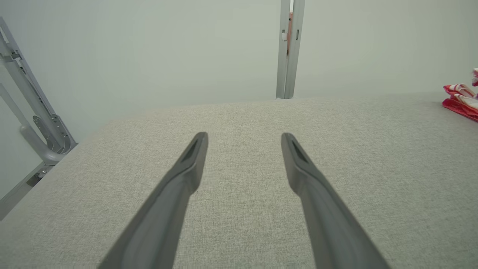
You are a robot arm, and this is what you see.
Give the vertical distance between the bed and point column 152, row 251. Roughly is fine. 14 centimetres
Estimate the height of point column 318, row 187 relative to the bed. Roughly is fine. 14 centimetres
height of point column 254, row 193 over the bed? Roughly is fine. 0 centimetres
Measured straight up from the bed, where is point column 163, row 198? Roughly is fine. 14 centimetres
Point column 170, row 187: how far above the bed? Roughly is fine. 14 centimetres
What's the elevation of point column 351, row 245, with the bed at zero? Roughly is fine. 14 centimetres
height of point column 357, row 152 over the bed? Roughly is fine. 0 centimetres
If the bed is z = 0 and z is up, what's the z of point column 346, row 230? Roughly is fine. 14 centimetres
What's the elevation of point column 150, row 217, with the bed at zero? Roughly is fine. 14 centimetres
